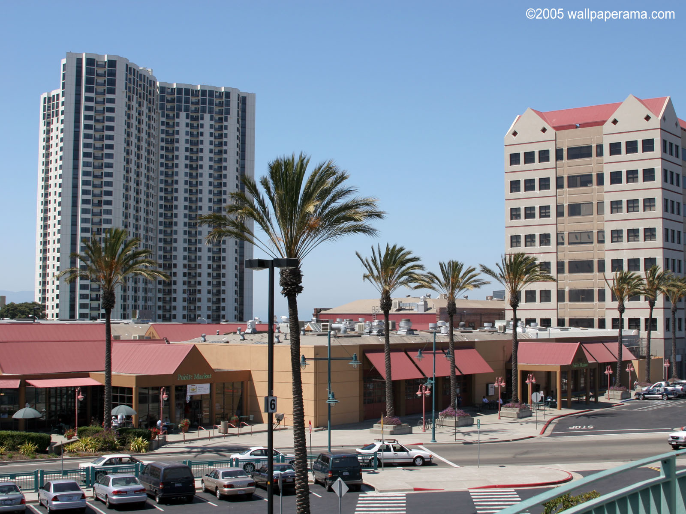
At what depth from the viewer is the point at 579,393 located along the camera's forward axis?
74312 millimetres

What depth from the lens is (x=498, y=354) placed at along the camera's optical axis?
66312 millimetres

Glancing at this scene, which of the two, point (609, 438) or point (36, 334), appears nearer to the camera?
point (609, 438)

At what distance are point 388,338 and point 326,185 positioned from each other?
80.2 feet

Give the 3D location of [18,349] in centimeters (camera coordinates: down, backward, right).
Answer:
(660, -4784, -2317)

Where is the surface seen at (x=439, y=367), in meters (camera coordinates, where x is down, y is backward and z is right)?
(9.44, -57.06, 8.20)

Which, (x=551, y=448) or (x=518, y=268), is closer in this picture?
(x=551, y=448)

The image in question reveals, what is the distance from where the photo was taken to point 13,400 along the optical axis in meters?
46.3

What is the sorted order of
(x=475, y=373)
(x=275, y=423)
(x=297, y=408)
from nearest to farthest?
(x=297, y=408)
(x=275, y=423)
(x=475, y=373)

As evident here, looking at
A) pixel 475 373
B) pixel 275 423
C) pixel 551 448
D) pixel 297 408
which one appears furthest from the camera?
pixel 475 373

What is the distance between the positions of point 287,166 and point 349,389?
1187 inches

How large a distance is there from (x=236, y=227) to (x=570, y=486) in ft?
74.6

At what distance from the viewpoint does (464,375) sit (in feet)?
201

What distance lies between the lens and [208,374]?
4928 centimetres

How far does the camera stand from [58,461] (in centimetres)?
3659

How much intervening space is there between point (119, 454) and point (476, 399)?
37.7 metres

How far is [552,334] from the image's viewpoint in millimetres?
78375

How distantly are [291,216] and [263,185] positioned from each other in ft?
5.64

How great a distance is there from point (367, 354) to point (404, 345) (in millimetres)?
4894

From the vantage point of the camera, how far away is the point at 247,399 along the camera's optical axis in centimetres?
5288

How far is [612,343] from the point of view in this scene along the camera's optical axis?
78188 mm

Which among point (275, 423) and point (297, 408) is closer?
point (297, 408)

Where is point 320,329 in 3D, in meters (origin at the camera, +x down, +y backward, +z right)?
(6.21, -57.59, -1.90)
